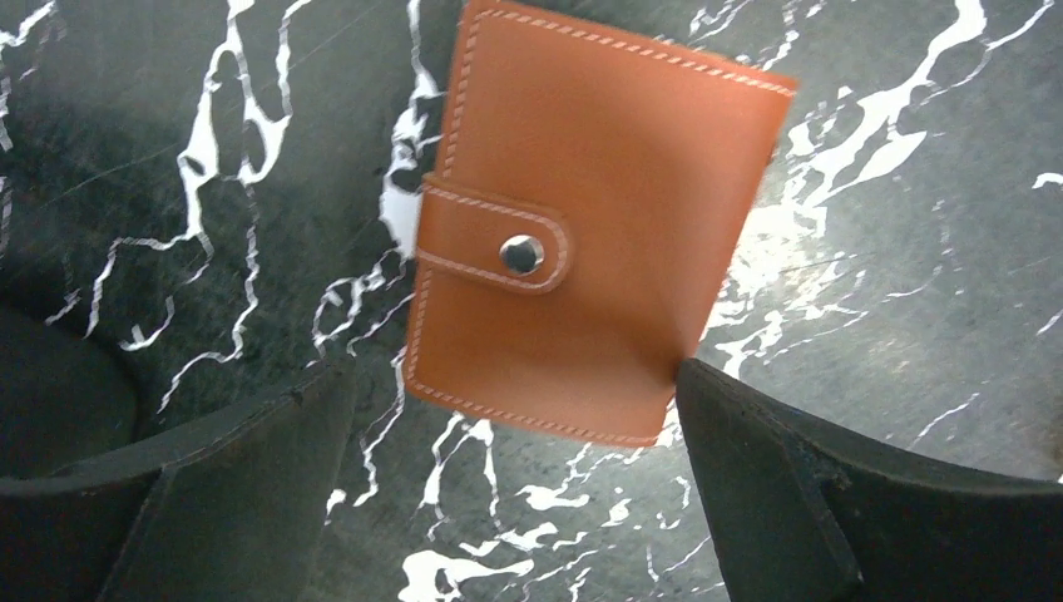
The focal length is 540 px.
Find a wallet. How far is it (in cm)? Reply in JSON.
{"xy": [611, 128], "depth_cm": 12.0}
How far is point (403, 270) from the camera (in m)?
0.161
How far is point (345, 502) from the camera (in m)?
0.198
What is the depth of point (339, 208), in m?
0.156
